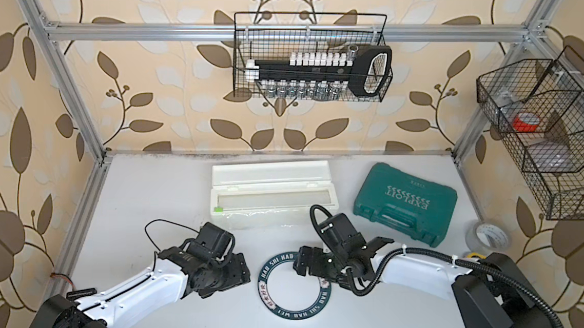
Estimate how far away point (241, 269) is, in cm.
80.8
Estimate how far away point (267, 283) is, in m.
0.94
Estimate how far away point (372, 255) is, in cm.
66.1
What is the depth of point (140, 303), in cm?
52.6
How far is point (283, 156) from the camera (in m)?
1.24
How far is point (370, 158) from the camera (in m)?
1.23
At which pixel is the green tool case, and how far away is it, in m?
(419, 208), 1.030 m
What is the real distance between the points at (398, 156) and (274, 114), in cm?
43.1
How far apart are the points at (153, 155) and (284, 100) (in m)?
0.46
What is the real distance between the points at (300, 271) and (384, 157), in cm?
57.6
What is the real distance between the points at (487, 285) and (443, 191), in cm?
60.2
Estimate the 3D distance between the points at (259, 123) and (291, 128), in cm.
10.6
